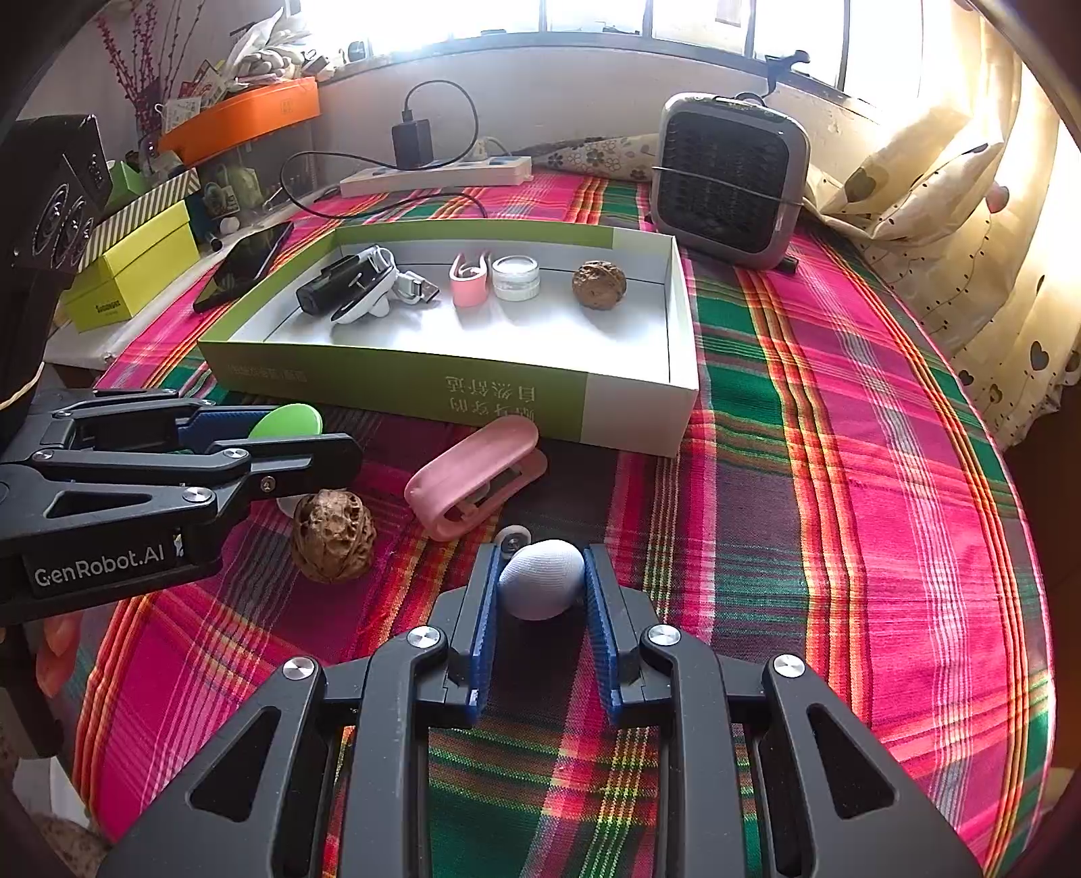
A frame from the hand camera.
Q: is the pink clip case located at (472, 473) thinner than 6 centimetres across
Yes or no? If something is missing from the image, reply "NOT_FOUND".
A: Yes.
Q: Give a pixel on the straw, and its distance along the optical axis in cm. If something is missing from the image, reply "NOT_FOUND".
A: NOT_FOUND
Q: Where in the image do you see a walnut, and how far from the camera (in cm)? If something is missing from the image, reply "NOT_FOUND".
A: (334, 533), 11 centimetres
